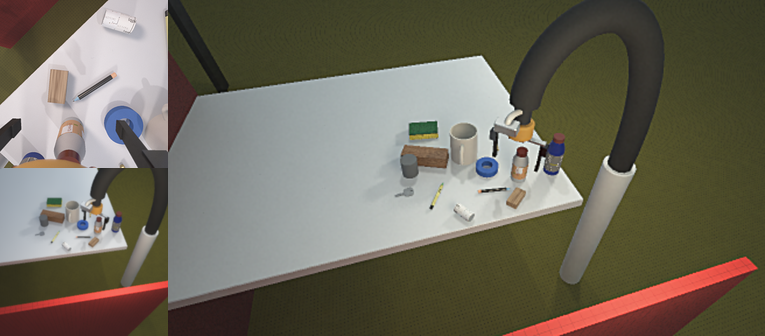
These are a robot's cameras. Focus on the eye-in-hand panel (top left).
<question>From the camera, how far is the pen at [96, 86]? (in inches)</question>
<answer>The depth is 9.4 in.</answer>
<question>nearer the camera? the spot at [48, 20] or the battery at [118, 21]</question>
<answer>The battery at [118, 21], I think.</answer>
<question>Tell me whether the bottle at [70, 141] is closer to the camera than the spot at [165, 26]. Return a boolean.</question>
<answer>true</answer>
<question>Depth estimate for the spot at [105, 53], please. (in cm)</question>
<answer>Depth: 24.2 cm.</answer>
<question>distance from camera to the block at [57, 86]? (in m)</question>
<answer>Its depth is about 0.228 m.</answer>
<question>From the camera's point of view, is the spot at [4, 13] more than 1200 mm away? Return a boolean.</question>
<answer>false</answer>
